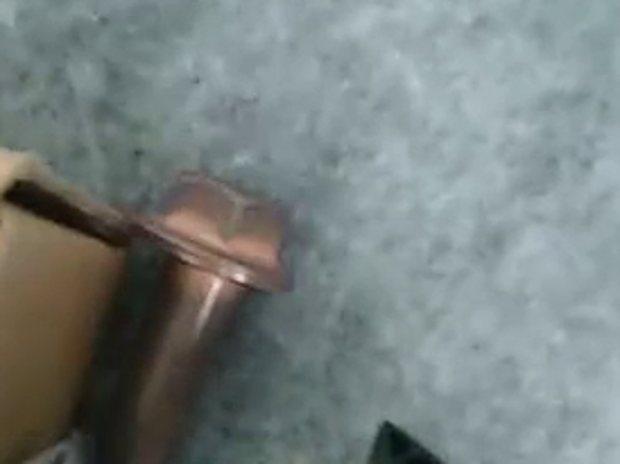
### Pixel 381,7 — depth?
Looks like 6.2 inches.

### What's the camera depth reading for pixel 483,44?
Its depth is about 6.1 inches.

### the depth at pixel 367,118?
It's roughly 6.1 inches from the lens.

